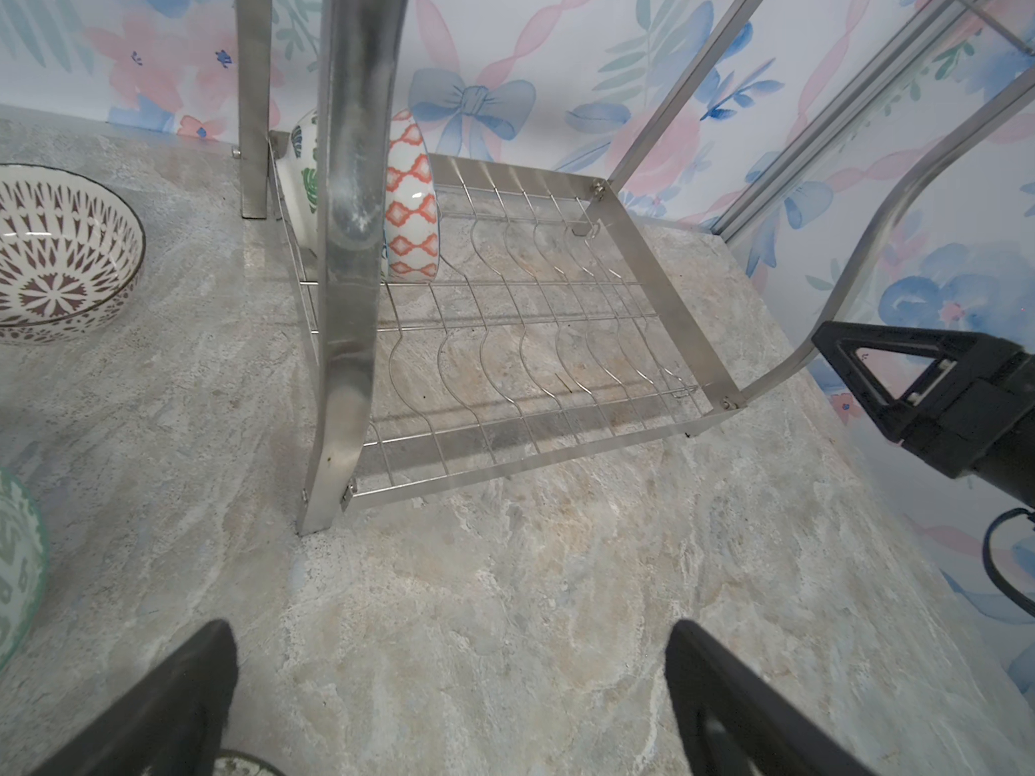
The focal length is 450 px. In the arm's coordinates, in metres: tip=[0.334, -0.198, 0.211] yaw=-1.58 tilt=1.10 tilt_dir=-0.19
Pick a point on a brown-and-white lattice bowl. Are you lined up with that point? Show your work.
Brown-and-white lattice bowl: at (10, 249)
Where the gripper would land if lowered straight down: (327, 692)
Gap right in the picture ~ -0.232 m
Gap up in the picture ~ 0.217 m
Picture right, in the arm's axes = (cos(yaw), sin(yaw)) = (cos(-1.58), sin(-1.58)) = (-0.009, -1.000)
Picture up, in the arm's axes = (-sin(yaw), cos(yaw)) = (1.000, -0.009)
Move = gap right * picture right + gap up * picture up = -0.232 * (-0.009, -1.000) + 0.217 * (1.000, -0.009) = (0.219, 0.230) m
New position = tip + move = (0.334, -0.198) + (0.219, 0.230) = (0.553, 0.032) m
Distance to move = sqrt(0.219**2 + 0.230**2) = 0.318 m
Lined up (within 0.02 m)? 0.318 >= 0.02, so no
